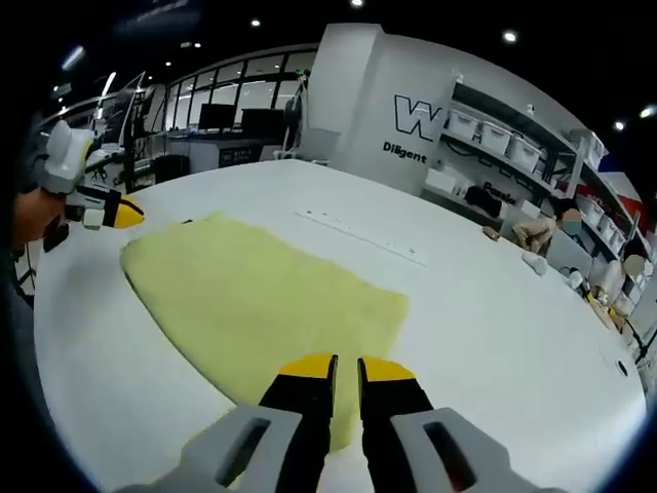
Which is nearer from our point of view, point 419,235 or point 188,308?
point 188,308

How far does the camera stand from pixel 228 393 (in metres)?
0.127

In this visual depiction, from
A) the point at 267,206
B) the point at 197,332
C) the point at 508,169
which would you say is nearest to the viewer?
the point at 197,332

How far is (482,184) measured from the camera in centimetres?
199.6

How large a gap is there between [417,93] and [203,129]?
2.579 m

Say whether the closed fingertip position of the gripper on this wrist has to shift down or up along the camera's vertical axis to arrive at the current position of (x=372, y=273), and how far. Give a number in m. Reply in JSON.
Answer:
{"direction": "up", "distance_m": 0.032}

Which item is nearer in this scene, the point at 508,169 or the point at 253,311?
the point at 253,311

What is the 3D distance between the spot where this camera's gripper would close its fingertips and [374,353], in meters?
0.077

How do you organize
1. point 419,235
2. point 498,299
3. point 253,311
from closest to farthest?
point 253,311 → point 498,299 → point 419,235

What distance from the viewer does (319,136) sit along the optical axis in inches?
80.72

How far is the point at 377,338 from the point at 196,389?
0.177 m

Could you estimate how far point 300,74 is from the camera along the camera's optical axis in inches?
97.68

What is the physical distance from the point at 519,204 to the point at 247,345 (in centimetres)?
240.9

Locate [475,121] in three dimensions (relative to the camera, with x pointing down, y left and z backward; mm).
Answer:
(-1206, -1189, -1362)

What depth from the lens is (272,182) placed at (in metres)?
0.602

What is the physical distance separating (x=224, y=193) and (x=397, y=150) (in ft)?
7.493

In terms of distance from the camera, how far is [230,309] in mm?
195

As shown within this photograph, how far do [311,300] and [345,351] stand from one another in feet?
0.237

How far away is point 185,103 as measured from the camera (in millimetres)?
3334

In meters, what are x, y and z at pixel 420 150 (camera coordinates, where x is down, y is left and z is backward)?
(-1.222, -0.898, -2.137)

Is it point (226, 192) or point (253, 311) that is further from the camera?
point (226, 192)

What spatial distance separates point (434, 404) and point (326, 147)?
2328mm

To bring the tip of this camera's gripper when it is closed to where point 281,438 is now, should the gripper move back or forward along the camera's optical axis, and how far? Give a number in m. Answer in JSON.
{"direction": "back", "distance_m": 0.083}

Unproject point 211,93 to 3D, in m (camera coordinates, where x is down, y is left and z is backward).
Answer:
(-3.589, 2.830, -3.070)

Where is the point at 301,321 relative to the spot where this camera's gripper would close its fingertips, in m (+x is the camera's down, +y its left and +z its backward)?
(0.008, 0.051, -0.078)

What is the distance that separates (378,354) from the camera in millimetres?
193

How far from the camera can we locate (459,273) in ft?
1.254
